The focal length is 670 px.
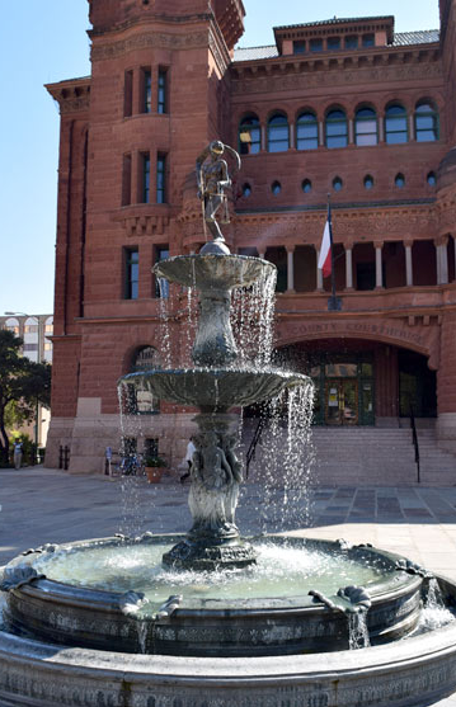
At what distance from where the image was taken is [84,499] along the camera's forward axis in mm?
18909

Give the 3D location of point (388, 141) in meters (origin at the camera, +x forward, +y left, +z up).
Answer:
(33.81, -7.95, 10.55)

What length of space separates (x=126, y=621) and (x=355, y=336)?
2390 centimetres

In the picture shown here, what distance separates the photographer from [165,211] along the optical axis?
29625mm

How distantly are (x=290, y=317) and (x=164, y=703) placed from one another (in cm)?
2458

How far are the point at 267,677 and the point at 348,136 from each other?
32891 millimetres

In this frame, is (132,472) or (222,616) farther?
(132,472)

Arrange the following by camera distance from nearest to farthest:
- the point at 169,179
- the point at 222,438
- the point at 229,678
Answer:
the point at 229,678 < the point at 222,438 < the point at 169,179

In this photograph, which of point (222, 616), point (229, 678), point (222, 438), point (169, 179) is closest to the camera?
point (229, 678)

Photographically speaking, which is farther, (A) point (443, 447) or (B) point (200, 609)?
(A) point (443, 447)

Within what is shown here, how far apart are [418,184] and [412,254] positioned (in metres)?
3.38

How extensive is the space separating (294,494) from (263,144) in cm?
2113

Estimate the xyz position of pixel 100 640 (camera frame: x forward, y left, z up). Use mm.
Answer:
(5305, 1015, -2292)

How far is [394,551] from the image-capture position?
10348 mm

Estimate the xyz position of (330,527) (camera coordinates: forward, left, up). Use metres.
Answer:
(13.25, -2.02, -3.43)

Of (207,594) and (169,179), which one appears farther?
(169,179)

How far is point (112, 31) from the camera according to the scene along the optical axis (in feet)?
103

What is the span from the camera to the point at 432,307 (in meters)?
26.7

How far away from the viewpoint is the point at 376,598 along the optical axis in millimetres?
5611

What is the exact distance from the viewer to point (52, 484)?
79.8 ft

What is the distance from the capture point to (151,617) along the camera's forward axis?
512cm

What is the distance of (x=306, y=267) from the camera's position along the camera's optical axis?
33632 millimetres

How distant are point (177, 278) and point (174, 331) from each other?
20.8 metres
